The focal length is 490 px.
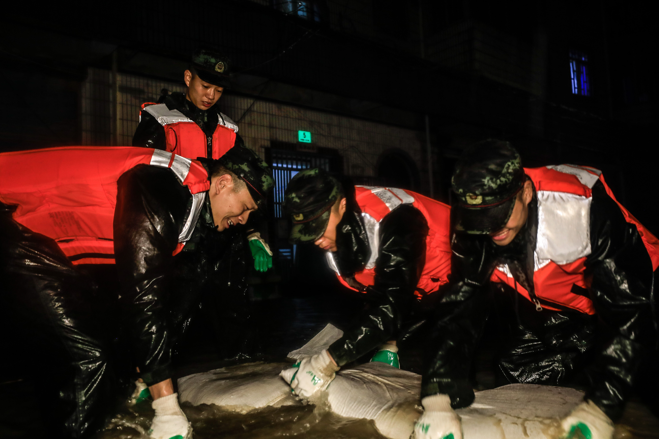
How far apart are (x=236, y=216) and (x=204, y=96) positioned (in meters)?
1.22

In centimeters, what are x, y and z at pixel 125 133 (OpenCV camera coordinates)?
(-237, -101, 582)

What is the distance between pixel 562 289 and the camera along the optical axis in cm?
205

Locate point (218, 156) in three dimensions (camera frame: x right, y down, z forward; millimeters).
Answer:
(-685, -393, 3094)

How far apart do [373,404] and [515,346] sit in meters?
0.84

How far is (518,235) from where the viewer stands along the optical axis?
6.12 feet

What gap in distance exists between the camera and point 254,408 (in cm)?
211

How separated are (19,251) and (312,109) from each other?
6.25 meters

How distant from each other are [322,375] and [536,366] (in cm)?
105

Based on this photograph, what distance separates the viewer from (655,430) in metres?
1.73

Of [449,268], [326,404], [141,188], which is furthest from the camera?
[449,268]

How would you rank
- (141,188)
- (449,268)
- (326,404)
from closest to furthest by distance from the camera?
(141,188), (326,404), (449,268)

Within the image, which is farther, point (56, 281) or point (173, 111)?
point (173, 111)

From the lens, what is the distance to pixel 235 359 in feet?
9.95

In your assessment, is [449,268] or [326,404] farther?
[449,268]

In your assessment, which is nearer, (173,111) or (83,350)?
(83,350)

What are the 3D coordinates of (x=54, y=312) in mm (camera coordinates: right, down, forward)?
(-1056, 357, 1921)

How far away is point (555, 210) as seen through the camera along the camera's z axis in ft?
5.56

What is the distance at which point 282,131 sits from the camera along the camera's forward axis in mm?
7434

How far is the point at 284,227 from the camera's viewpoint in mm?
7317

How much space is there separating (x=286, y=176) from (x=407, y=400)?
5.69 meters

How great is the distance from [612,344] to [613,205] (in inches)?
18.0

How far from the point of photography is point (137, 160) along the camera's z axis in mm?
1845
